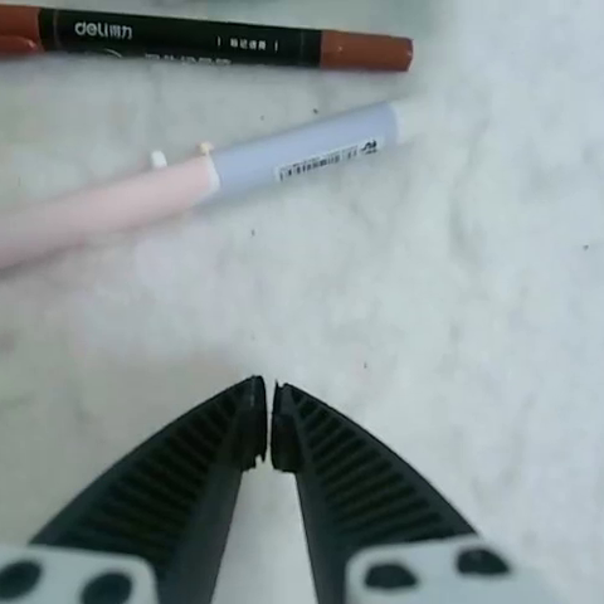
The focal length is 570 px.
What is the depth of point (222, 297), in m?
0.15
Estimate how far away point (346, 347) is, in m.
0.15
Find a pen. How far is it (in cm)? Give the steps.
Pixel: (27, 233)
Edge pixels: (155, 168), (169, 214)
Size in pixels = √((169 - 155)² + (214 - 168)²) = 48 px
Real size ≈ 1.3 cm
Depth = focal length × real size / size in pixels = 570 × 1.3 / 48 = 15.4 cm
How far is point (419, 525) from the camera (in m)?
0.09
